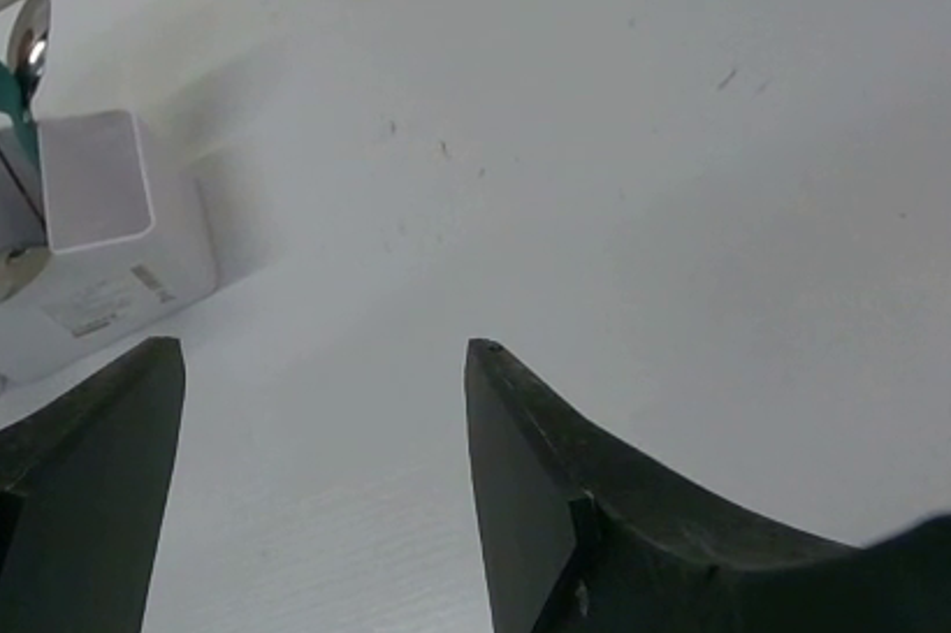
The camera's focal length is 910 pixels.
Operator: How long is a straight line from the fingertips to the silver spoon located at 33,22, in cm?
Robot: 40.2 centimetres
